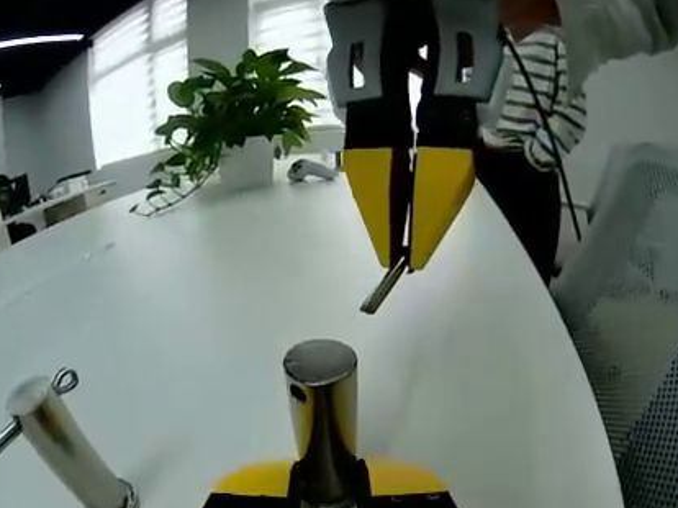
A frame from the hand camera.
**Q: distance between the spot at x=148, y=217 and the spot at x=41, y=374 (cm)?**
52.6

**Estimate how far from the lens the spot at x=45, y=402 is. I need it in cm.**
6.7

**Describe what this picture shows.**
A robot gripper with yellow fingertips holds a thin metal piece above a white table, near a metal cylinder with a hole in its side held by another yellow-tipped gripper, with a potted plant and a person in a striped top in the background.

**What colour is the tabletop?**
The tabletop is white.

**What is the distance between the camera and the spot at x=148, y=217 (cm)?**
63.5

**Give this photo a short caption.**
Yellow-tipped grippers handling metal parts

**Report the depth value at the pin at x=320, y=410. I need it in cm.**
8.4

